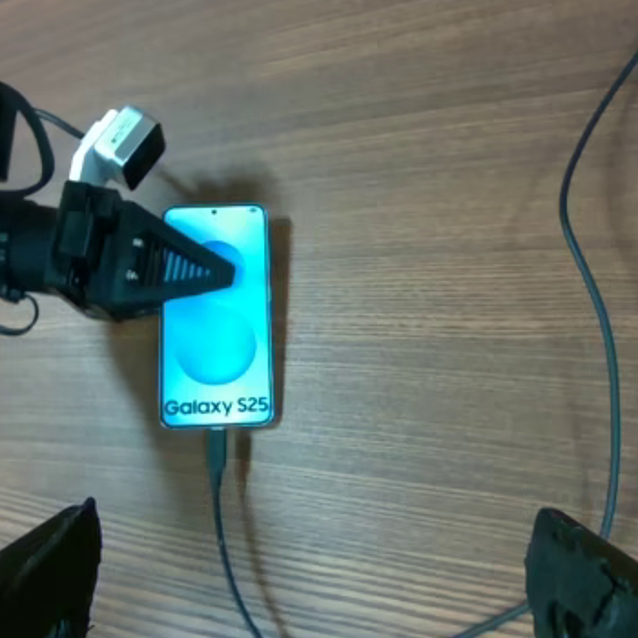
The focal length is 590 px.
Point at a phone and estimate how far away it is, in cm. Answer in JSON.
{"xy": [216, 360], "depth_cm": 36.7}
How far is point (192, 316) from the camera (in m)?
0.374
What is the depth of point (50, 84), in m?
0.563
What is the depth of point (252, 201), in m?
0.422
